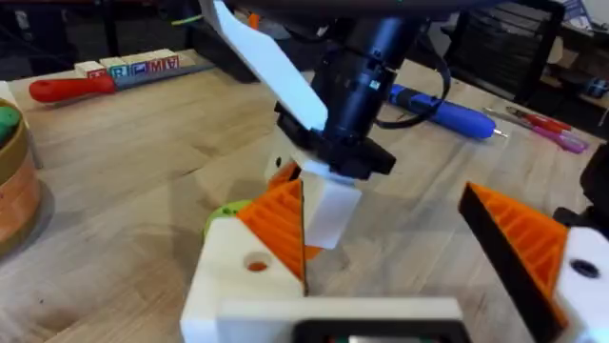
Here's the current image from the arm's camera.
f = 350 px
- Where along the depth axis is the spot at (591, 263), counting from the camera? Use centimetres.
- About 10.9 centimetres
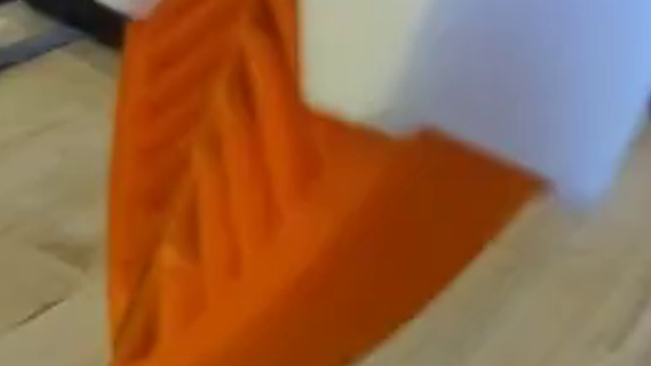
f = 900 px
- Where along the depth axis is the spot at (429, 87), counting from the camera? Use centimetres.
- About 9.6 centimetres
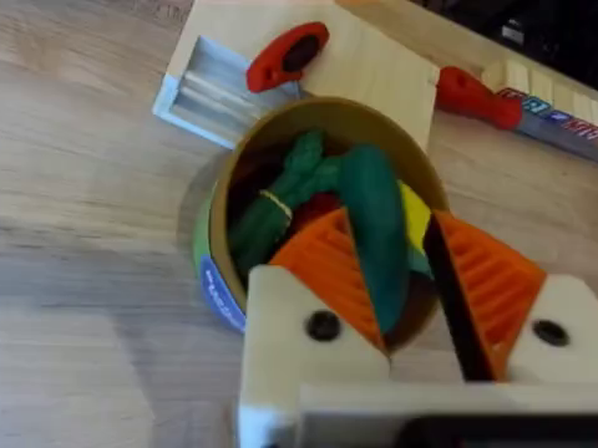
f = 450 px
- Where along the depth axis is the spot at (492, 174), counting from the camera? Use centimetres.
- About 47.1 centimetres
